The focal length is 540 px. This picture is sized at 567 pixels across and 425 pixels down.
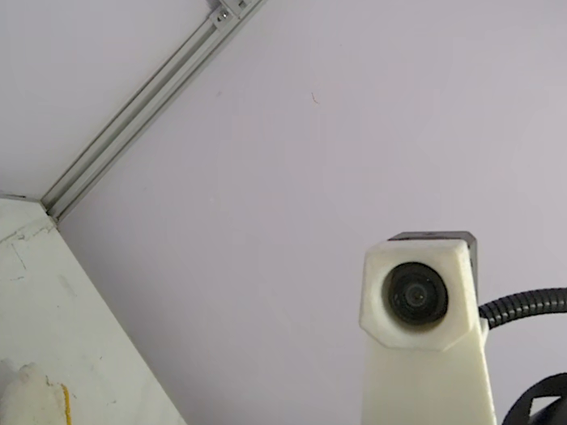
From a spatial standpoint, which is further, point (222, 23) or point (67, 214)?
point (67, 214)

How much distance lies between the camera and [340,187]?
736 mm

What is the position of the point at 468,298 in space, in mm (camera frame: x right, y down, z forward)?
(57, 25, 167)

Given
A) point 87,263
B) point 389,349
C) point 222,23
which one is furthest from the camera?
point 87,263

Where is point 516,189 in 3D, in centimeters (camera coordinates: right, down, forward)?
(29.1, -2.4, 68.0)

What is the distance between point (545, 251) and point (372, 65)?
0.313 m

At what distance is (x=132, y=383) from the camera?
0.671m

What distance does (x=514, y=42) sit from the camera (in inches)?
27.14

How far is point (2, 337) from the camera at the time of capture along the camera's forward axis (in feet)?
1.811

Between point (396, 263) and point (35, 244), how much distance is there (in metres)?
0.641

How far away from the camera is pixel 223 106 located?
78.3cm

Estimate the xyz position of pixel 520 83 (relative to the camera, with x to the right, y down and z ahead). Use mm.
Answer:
(294, -147, 685)

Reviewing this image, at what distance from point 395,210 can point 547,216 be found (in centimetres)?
18.6

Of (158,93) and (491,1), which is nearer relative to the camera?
(491,1)

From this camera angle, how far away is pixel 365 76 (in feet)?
2.410

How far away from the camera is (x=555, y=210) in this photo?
66.7 centimetres

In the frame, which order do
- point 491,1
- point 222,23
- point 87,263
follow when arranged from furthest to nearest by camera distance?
point 87,263 → point 222,23 → point 491,1

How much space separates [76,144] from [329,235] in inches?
14.63

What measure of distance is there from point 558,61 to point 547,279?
0.250m

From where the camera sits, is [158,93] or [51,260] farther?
[158,93]

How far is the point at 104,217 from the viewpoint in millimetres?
821

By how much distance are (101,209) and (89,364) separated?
0.849 ft

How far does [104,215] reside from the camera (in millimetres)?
821
